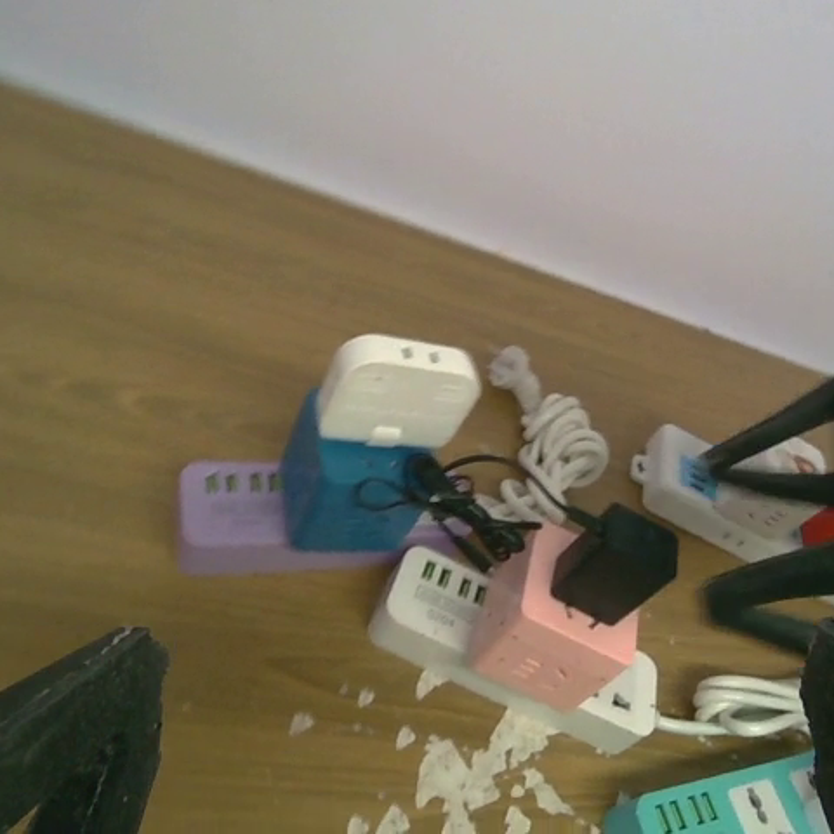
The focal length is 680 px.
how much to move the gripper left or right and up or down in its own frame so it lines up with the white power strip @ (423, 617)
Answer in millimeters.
28 mm to the left and 165 mm down.
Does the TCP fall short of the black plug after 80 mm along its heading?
Yep.
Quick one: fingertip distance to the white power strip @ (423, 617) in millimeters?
259 mm.
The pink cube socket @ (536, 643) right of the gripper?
Yep.
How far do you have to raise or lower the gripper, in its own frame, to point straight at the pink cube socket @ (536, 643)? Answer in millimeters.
149 mm down.
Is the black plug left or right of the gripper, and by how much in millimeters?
59 mm to the right.
